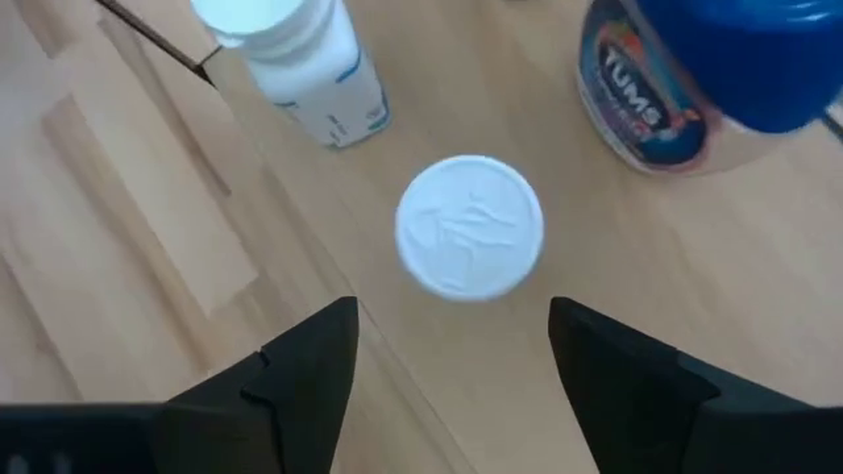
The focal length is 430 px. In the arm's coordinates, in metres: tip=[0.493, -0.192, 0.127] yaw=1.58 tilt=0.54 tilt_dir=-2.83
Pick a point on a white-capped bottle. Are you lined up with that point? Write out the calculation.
White-capped bottle: at (469, 227)
Spot straight below the gripper: (460, 311)
Offset right in the picture ≈ 0.003 m
Offset up in the picture ≈ 0.021 m
Picture right, in the arm's axes = (cos(yaw), sin(yaw)) = (cos(1.58), sin(1.58)) = (-0.009, 1.000)
Picture up, in the arm's axes = (-sin(yaw), cos(yaw)) = (-1.000, -0.009)
Move = offset right · picture right + offset up · picture up = 0.003 · (-0.009, 1.000) + 0.021 · (-1.000, -0.009) = (-0.021, 0.003) m
Target = tip + move = (0.493, -0.192) + (-0.021, 0.003) = (0.472, -0.189) m
Length of the move = √((-0.021)² + 0.003²) = 0.021 m
Lined up (within 0.02 m)? 0.021 ≥ 0.02, so no
